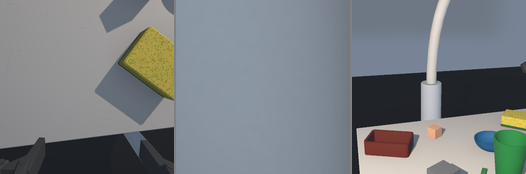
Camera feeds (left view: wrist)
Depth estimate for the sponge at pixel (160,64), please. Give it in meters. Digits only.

0.196

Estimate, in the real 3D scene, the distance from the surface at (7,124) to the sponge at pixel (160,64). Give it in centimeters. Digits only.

27.1

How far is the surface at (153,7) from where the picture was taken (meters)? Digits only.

0.216

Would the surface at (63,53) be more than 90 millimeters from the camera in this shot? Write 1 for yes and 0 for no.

1

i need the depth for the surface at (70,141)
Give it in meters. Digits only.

1.214

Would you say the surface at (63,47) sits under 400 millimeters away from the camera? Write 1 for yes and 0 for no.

1

